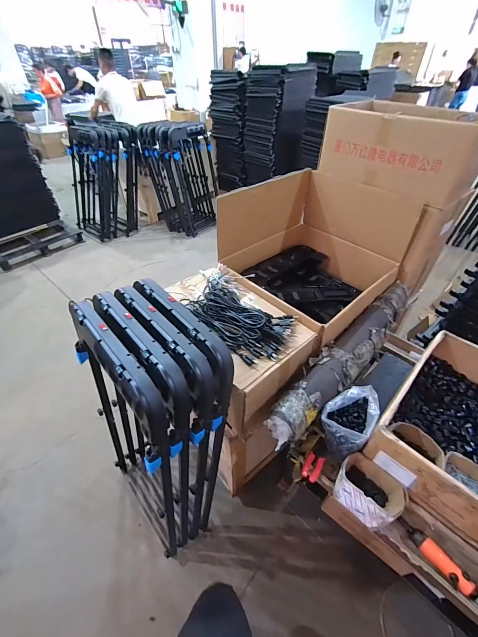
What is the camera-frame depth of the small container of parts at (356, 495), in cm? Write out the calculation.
Edge pixels: (340, 468), (399, 516)
Real size across the view ~ 21.7 cm
Apparent size = sqrt((399 - 340)**2 + (516 - 468)**2) = 76 px
Focal length ~ 290 px
Distance = focal length * real size / apparent size = 290 * 21.7 / 76 = 82.8 cm
